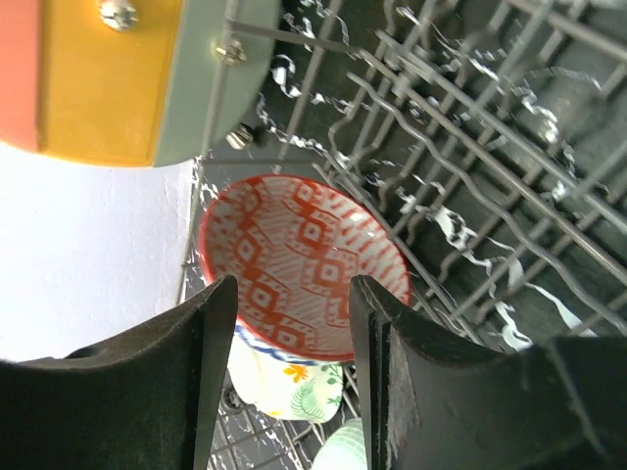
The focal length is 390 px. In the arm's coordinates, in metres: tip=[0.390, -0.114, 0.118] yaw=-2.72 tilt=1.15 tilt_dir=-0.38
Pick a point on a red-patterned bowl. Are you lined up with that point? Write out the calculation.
Red-patterned bowl: pixel (292, 237)
Spot straight below the gripper: (455, 252)
Offset right in the picture ≈ -0.070 m
Offset up in the picture ≈ 0.004 m
Picture right, in the arm's axes = (cos(yaw), sin(yaw)) = (cos(-2.72), sin(-2.72)) = (-0.912, -0.409)
Picture up, in the arm's axes = (-sin(yaw), cos(yaw)) = (0.409, -0.912)
Move = offset right · picture right + offset up · picture up = -0.070 · (-0.912, -0.409) + 0.004 · (0.409, -0.912) = (0.065, 0.025) m
Goal = tip + move = (0.390, -0.114) + (0.065, 0.025) = (0.455, -0.089) m
Distance to move = √(0.065² + 0.025²) = 0.070 m
Lined up (within 0.02 m)? 0.070 ≥ 0.02, so no
